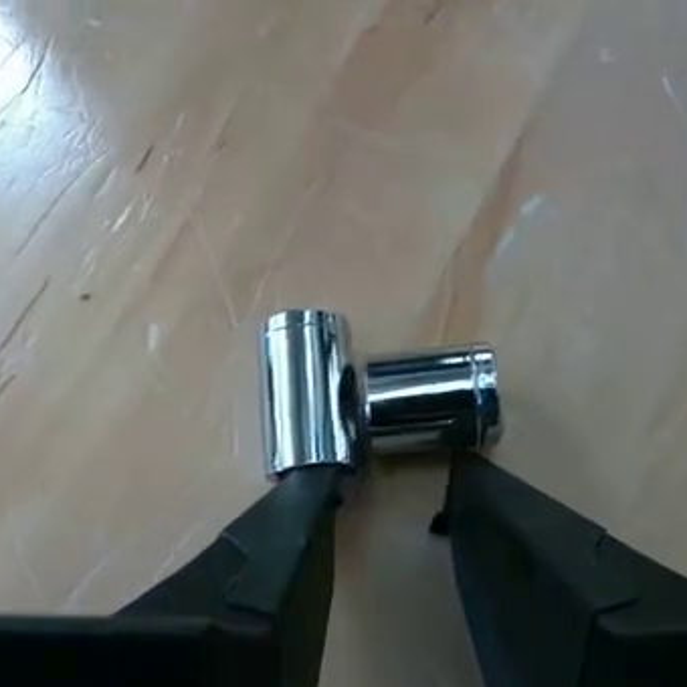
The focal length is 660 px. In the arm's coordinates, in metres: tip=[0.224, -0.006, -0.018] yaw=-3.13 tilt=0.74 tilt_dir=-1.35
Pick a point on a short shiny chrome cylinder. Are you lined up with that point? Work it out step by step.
Short shiny chrome cylinder: pixel (431, 413)
Going straight down, the gripper lands at: (400, 483)
Gap right in the image ≈ 0.006 m
Gap up in the image ≈ 0.008 m
Image right, in the arm's axes = (cos(yaw), sin(yaw)) = (cos(-3.13), sin(-3.13)) = (-1.000, -0.012)
Image up, in the arm's axes = (-sin(yaw), cos(yaw)) = (0.012, -1.000)
Move = gap right × image right + gap up × image up = 0.006 × (-1.000, -0.012) + 0.008 × (0.012, -1.000) = (-0.006, -0.008) m
New position = tip + move = (0.224, -0.006) + (-0.006, -0.008) = (0.218, -0.014) m
Length of the move = √((-0.006)² + (-0.008)²) = 0.010 m
Lined up (within 0.02 m)? 0.010 < 0.02, so yes
